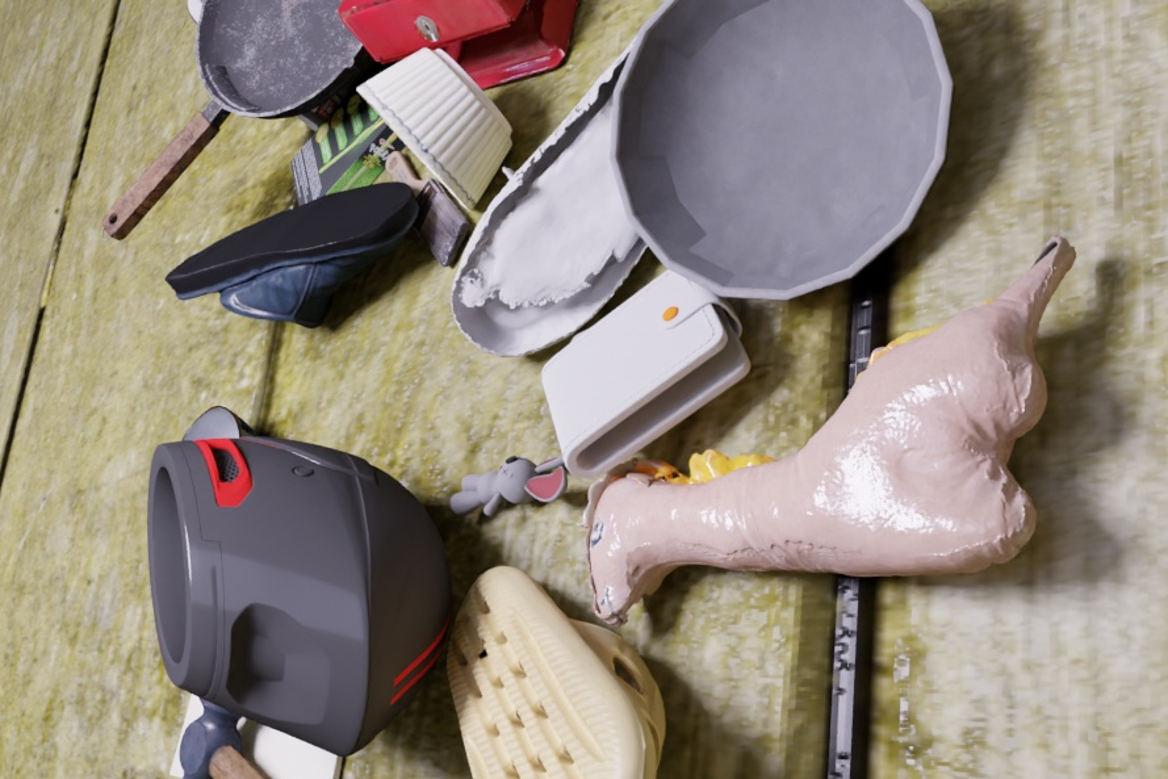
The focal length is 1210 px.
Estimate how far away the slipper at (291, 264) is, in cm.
97.3
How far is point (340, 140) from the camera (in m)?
0.998
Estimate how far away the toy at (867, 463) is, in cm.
59.3
